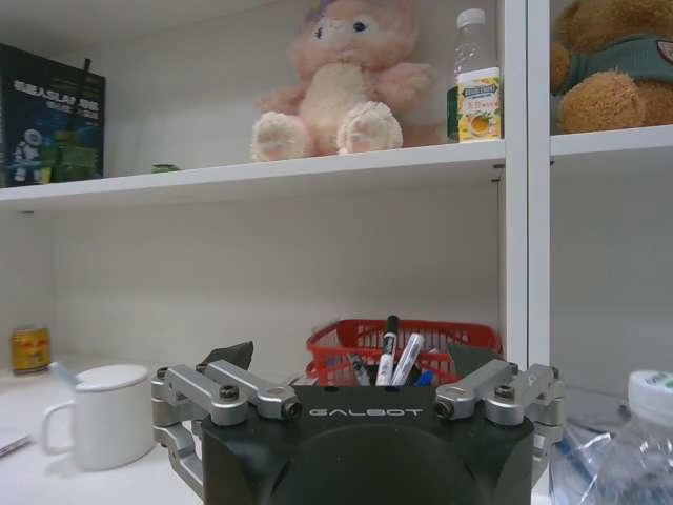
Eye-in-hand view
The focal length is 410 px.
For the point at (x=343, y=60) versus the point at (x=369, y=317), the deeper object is the point at (x=369, y=317).
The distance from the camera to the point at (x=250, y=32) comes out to 0.73 metres.
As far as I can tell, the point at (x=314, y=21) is 0.58 metres from the camera.
